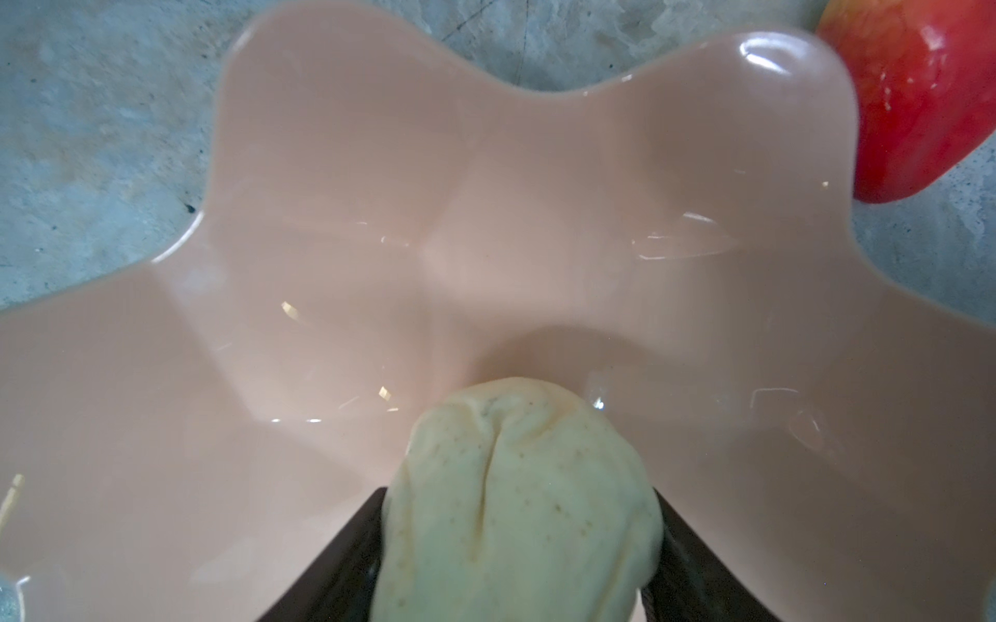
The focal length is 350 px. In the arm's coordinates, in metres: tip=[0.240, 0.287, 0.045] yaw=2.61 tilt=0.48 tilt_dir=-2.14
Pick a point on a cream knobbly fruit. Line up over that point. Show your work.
Cream knobbly fruit: at (523, 525)
Spot straight below the gripper: (506, 447)
Gap right in the image: about 0.003 m
Gap up in the image: about 0.013 m (measured parallel to the ground, though from here the point appears below the landing spot)
Image right, in the arm's axes = (cos(yaw), sin(yaw)) = (cos(2.61), sin(2.61)) = (-0.862, 0.507)
Image up, in the arm's axes = (-sin(yaw), cos(yaw)) = (-0.507, -0.862)
Move = gap right * image right + gap up * image up = 0.003 * (-0.862, 0.507) + 0.013 * (-0.507, -0.862) = (-0.009, -0.010) m
Goal = tip + move = (0.240, 0.287) + (-0.009, -0.010) = (0.231, 0.277) m
Length of the move = sqrt((-0.009)^2 + (-0.010)^2) = 0.013 m
Lined up before moving (within 0.02 m)? 0.013 < 0.02, so yes
